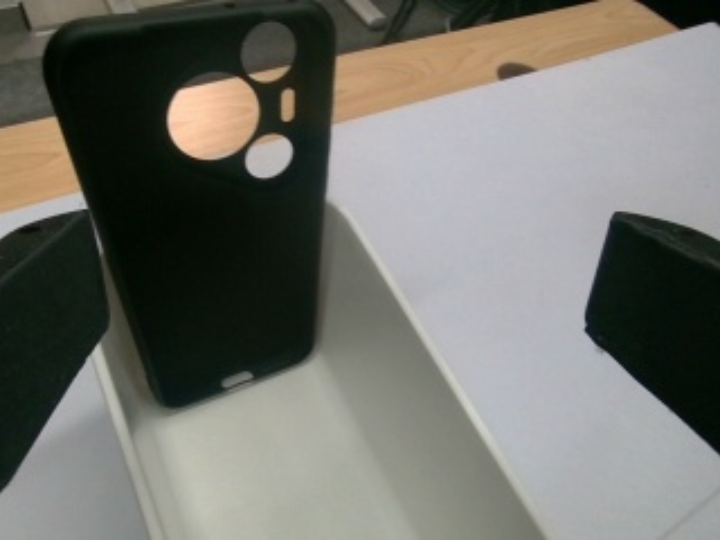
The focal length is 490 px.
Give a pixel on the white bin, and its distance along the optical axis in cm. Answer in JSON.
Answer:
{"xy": [367, 448], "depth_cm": 22.1}

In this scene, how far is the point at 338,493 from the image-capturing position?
8.38 inches

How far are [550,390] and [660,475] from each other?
0.062 metres

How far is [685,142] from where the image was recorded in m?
0.422

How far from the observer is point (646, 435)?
0.869 feet

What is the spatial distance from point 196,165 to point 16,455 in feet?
0.336

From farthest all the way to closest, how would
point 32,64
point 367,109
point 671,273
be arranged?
point 32,64
point 367,109
point 671,273

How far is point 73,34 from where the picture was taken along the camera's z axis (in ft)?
0.342

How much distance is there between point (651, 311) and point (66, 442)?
0.730ft

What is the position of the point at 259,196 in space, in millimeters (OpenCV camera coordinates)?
(-35, -25, 165)

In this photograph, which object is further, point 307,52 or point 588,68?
point 588,68

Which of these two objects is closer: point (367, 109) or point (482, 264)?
point (482, 264)

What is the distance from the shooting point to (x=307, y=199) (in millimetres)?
176

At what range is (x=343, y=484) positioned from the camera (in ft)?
0.706

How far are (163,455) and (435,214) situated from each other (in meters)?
0.214

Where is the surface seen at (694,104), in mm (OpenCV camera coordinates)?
(293, -146, 457)

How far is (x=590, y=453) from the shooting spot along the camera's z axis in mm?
252

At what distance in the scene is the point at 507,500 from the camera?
14.4 centimetres
